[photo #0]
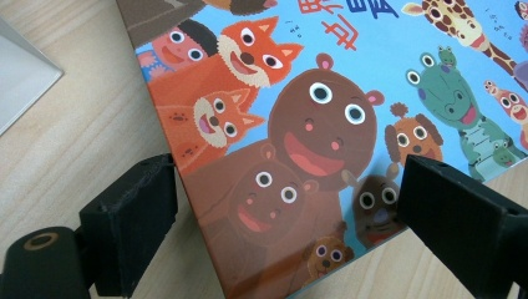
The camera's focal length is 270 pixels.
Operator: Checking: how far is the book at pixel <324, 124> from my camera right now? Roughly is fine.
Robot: 9 cm.
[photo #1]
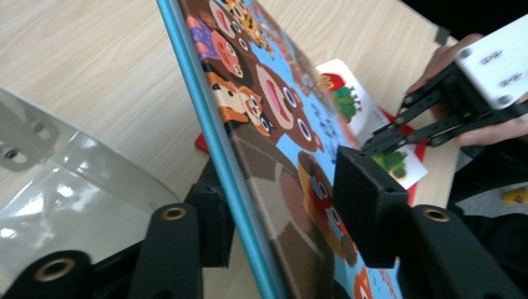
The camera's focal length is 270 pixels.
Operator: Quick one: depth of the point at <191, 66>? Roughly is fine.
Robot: 8 cm.
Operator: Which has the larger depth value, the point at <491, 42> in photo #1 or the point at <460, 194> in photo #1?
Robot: The point at <460, 194> in photo #1.
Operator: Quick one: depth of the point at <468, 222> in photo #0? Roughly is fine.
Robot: 7 cm.
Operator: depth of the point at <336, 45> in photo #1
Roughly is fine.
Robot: 39 cm.
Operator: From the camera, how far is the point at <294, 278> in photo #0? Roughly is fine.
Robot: 8 cm.
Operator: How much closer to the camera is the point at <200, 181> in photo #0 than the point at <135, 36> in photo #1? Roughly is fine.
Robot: 23 cm.
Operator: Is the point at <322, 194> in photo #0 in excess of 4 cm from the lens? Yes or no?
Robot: Yes.
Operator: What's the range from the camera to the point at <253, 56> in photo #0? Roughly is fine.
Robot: 9 cm.
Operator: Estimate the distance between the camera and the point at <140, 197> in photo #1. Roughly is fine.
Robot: 23 cm.
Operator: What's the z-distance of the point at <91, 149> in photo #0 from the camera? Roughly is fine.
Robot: 11 cm.
